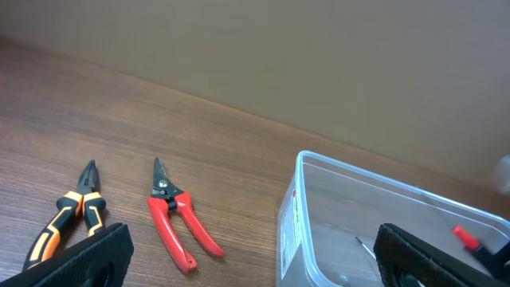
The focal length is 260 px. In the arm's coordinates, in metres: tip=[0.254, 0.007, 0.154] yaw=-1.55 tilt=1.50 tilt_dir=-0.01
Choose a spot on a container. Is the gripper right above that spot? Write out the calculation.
Container: pixel (343, 199)
Spot straight below the gripper: below the picture
Gap right in the picture ≈ 0.165 m
Gap up in the picture ≈ 0.198 m
Picture right, in the arm's axes = (cos(yaw), sin(yaw)) = (cos(-1.55), sin(-1.55)) = (0.021, -1.000)
Picture up, in the arm's axes = (-sin(yaw), cos(yaw)) = (1.000, 0.021)
Move = gap right × picture right + gap up × picture up = 0.165 × (0.021, -1.000) + 0.198 × (1.000, 0.021) = (0.201, -0.161) m
New position = tip + move = (0.254, 0.007) + (0.201, -0.161) = (0.455, -0.154) m
Distance to move = √(0.201² + (-0.161)²) = 0.258 m
Lined up (within 0.02 m)? 0.258 ≥ 0.02, so no
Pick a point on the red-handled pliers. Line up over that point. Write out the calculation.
Red-handled pliers: pixel (169, 199)
Spot straight below the gripper: below the picture
Gap right in the picture ≈ -0.054 m
Gap up in the picture ≈ 0.167 m
Picture right, in the arm's axes = (cos(yaw), sin(yaw)) = (cos(-1.55), sin(-1.55)) = (0.021, -1.000)
Picture up, in the arm's axes = (-sin(yaw), cos(yaw)) = (1.000, 0.021)
Move = gap right × picture right + gap up × picture up = -0.054 × (0.021, -1.000) + 0.167 × (1.000, 0.021) = (0.166, 0.058) m
New position = tip + move = (0.254, 0.007) + (0.166, 0.058) = (0.420, 0.065) m
Distance to move = √(0.166² + 0.058²) = 0.176 m
Lined up already (within 0.02 m)? 0.176 ≥ 0.02, so no
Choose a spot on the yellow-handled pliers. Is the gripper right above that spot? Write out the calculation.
Yellow-handled pliers: pixel (84, 199)
Spot straight below the gripper: below the picture
Gap right in the picture ≈ -0.131 m
Gap up in the picture ≈ 0.131 m
Picture right, in the arm's axes = (cos(yaw), sin(yaw)) = (cos(-1.55), sin(-1.55)) = (0.021, -1.000)
Picture up, in the arm's axes = (-sin(yaw), cos(yaw)) = (1.000, 0.021)
Move = gap right × picture right + gap up × picture up = -0.131 × (0.021, -1.000) + 0.131 × (1.000, 0.021) = (0.128, 0.134) m
New position = tip + move = (0.254, 0.007) + (0.128, 0.134) = (0.382, 0.141) m
Distance to move = √(0.128² + 0.134²) = 0.185 m
Lined up (within 0.02 m)? 0.185 ≥ 0.02, so no
